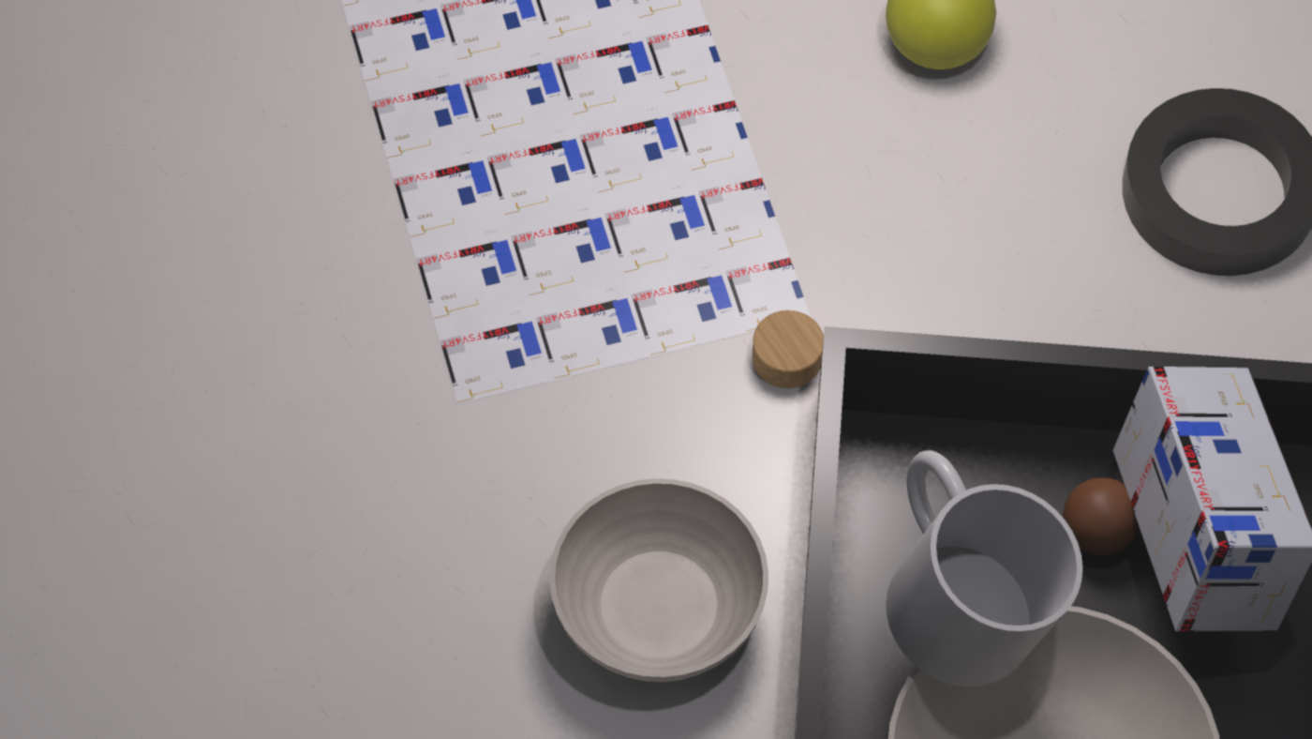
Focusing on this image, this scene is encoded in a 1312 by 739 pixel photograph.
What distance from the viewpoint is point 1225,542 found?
169.7 cm

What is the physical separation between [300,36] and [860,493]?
453 mm

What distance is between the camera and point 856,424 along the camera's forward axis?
1.870 meters

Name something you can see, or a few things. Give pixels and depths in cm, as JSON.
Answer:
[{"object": "bowl", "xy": [659, 580], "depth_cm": 182.1}]

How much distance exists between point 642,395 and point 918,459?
0.213m

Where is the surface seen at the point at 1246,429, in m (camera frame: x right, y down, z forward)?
(0.314, 0.032, 1.760)

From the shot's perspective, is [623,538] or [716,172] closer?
[623,538]

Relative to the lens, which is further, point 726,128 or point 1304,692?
point 726,128

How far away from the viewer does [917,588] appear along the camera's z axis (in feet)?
5.571

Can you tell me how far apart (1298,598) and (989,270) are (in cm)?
26.5

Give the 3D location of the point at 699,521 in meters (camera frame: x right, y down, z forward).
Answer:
(0.024, 0.084, 1.822)

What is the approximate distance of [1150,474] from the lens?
1.777m

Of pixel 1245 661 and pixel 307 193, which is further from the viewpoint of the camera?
pixel 307 193

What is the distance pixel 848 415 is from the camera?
1.872 metres

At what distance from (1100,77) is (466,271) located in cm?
40.1

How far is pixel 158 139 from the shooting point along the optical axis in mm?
1965

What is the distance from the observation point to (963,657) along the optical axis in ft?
5.592

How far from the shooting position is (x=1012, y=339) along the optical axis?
6.234 ft
